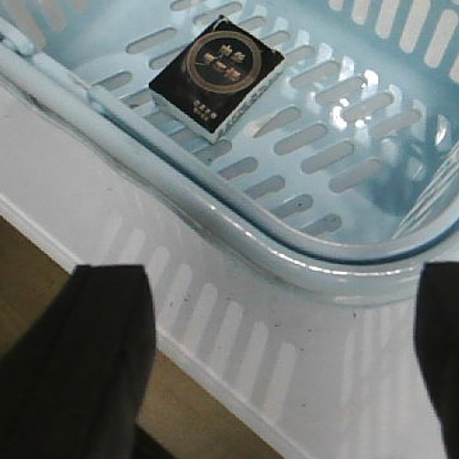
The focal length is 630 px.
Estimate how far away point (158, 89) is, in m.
0.410
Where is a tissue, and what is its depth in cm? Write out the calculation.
Position in the image: (217, 76)
Edges: (177, 119), (252, 36)
Apparent span = √((252 - 177)² + (119 - 36)²) = 112 px
True span ≈ 7.6 cm
Depth = focal length · true span / apparent span = 630 · 7.6 / 112 = 42.8 cm
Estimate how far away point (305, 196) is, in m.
0.395
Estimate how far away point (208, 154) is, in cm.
40.9
